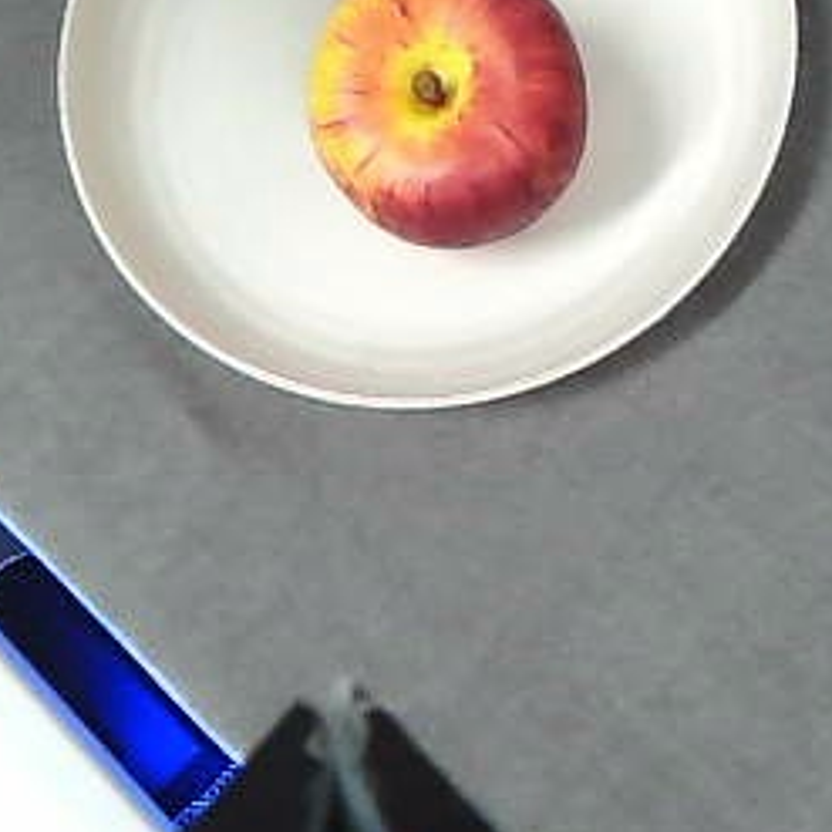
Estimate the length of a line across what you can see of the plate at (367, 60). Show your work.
Physical span ≈ 19.9 cm
Endpoints: (62, 60), (793, 60)
Span in pixels = 793 - 62 = 731 px
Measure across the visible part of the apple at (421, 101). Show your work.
Physical span ≈ 6.7 cm
Endpoints: (311, 101), (584, 101)
Span in pixels = 584 - 311 = 273 px
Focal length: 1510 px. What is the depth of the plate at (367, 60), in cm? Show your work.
Depth = focal length * physical span / span in pixels = 1510 * 19.9 / 731 = 41.1 cm
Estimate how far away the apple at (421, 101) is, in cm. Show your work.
Depth = focal length * physical span / span in pixels = 1510 * 6.7 / 273 = 37.1 cm
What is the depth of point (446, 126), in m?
0.369
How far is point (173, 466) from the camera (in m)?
0.423
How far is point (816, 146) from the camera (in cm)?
41.4
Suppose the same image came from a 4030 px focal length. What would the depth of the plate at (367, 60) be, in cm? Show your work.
Depth = focal length * physical span / span in pixels = 4030 * 19.9 / 731 = 109.7 cm
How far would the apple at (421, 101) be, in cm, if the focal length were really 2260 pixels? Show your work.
Depth = focal length * physical span / span in pixels = 2260 * 6.7 / 273 = 55.5 cm
